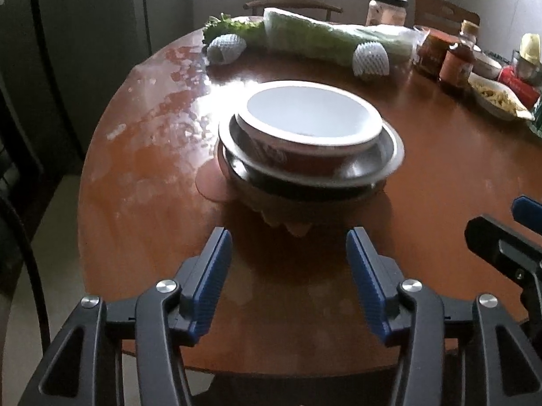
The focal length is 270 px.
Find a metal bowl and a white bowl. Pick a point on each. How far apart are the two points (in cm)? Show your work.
Metal bowl: at (366, 168), depth ~ 17.5 cm
White bowl: at (307, 118), depth ~ 22.3 cm
Offset across the image ~ 5.4 cm
Depth offset = 22.3 - 17.5 = 4.8 cm
Straight-line distance = sqrt(offset across the image**2 + depth offset**2) = sqrt(5.4**2 + 4.8**2) = 7.2 cm
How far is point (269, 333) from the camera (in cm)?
15.9
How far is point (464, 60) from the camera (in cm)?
41.3
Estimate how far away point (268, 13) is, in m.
0.43
